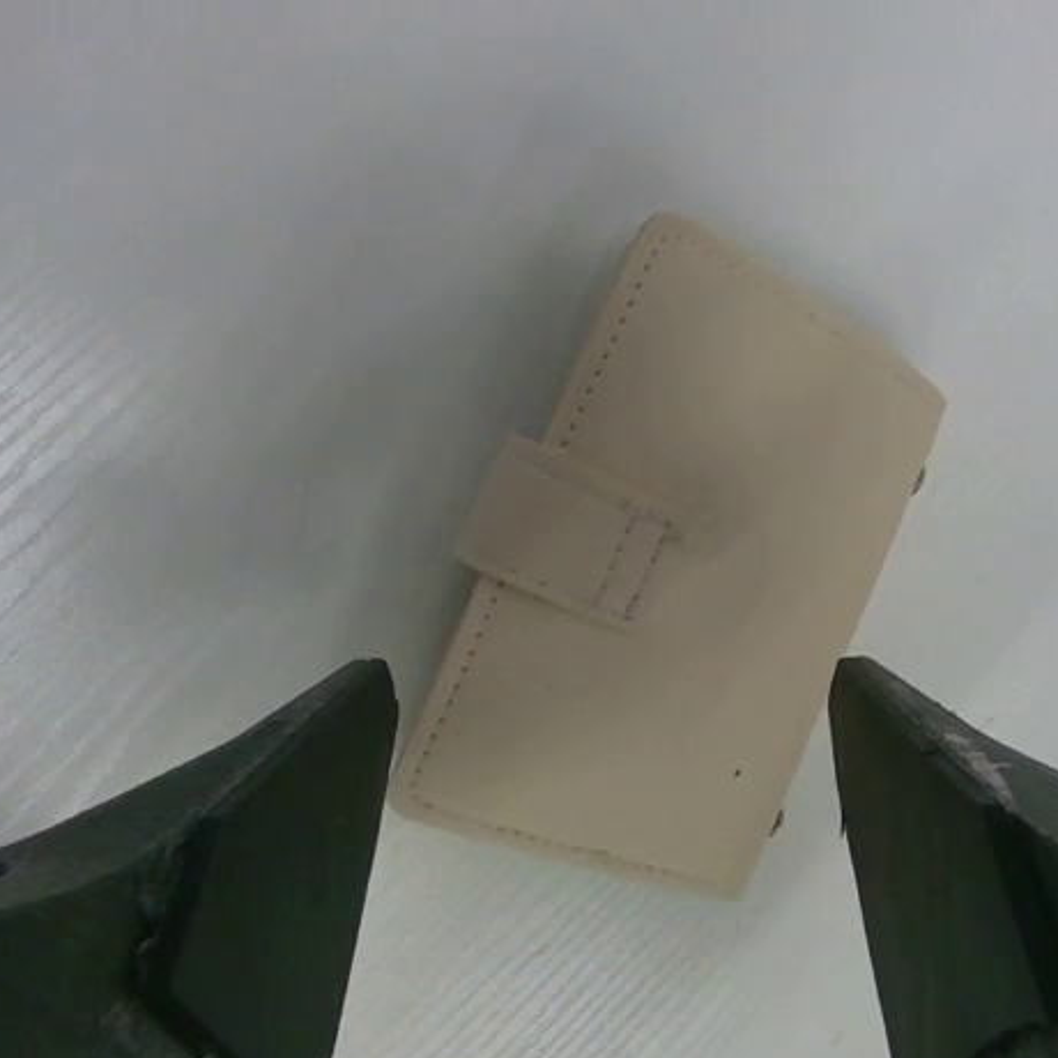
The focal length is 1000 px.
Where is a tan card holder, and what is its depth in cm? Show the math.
Position in the image: (684, 527)
Edges: (545, 851), (785, 281)
Span in the image = √((785 - 545)² + (851 - 281)²) = 618 px
Real span ≈ 10.4 cm
Depth = focal length × real span / span in the image = 1000 × 10.4 / 618 = 16.8 cm
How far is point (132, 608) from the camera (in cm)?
15.4
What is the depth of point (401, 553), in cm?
16.9
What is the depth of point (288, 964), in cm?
10.0
